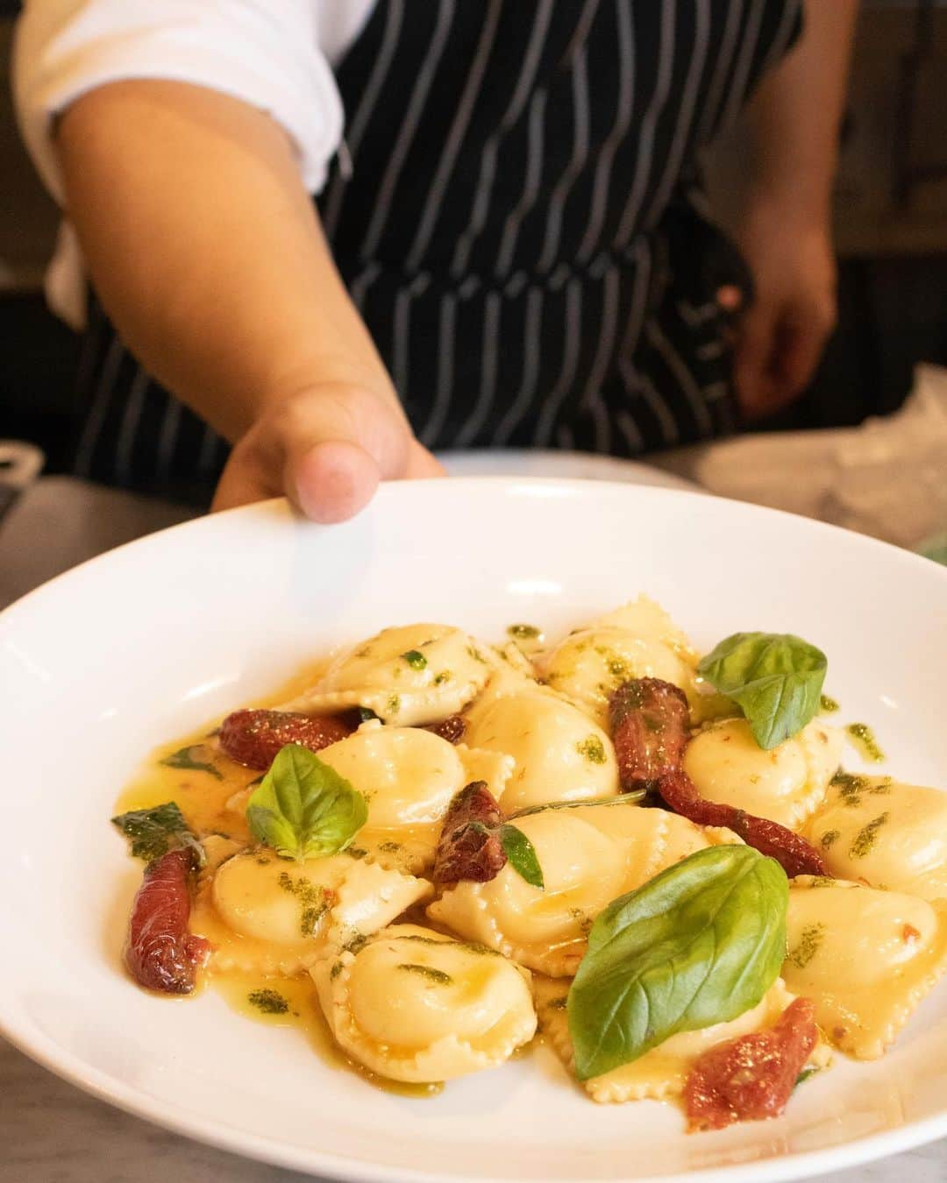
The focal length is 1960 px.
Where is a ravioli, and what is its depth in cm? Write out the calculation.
Pixel: (570, 879)
Opposite edges: (466, 936), (683, 818)
Size in pixels = sqrt((683 - 466)^2 + (936 - 818)^2) = 247 px
Actual size: about 5.9 cm
Distance = focal length * actual size / size in pixels = 1960 * 5.9 / 247 = 46.8 cm
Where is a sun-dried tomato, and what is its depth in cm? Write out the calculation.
Pixel: (744, 827)
Opposite edges: (658, 781), (830, 872)
Size in pixels = sqrt((830 - 658)^2 + (872 - 781)^2) = 195 px
Actual size: about 4.8 cm
Distance = focal length * actual size / size in pixels = 1960 * 4.8 / 195 = 48.2 cm
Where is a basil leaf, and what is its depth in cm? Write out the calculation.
Pixel: (679, 955)
Opposite edges: (574, 1047), (780, 867)
Size in pixels = sqrt((780 - 574)^2 + (1047 - 867)^2) = 274 px
Actual size: about 5.8 cm
Distance = focal length * actual size / size in pixels = 1960 * 5.8 / 274 = 41.5 cm
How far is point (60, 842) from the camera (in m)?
0.47
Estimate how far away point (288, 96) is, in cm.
68.1
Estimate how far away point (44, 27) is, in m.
0.69
